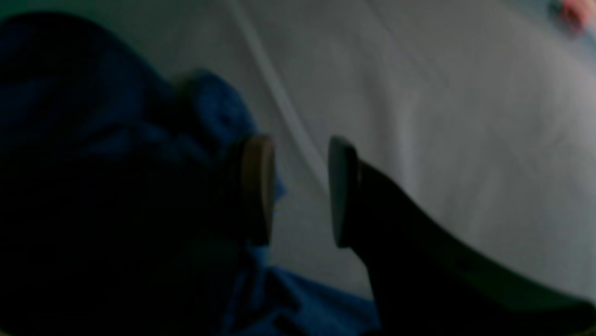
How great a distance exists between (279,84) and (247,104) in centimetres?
2.9

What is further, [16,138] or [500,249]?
[500,249]

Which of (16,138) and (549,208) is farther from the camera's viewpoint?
(549,208)

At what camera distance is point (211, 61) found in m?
0.182

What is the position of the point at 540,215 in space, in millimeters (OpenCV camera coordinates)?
(209, 41, 219)

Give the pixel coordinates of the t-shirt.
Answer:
(218, 106)

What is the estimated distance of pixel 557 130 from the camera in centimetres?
23.6

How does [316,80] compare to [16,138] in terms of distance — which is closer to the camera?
[16,138]

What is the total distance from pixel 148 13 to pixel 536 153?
33.2cm

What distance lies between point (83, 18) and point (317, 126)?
0.166 metres

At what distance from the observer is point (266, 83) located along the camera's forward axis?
190mm

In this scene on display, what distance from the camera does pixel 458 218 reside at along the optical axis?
0.204 meters

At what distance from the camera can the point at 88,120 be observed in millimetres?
147

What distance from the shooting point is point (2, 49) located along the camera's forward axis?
0.149m

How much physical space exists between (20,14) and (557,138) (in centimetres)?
42.2

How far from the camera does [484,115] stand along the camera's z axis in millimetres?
224

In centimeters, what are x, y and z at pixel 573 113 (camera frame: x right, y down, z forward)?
(26.6, -5.3, 24.4)

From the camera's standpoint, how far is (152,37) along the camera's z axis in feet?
0.572

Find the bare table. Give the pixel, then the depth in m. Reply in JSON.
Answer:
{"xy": [468, 116], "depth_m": 0.220}
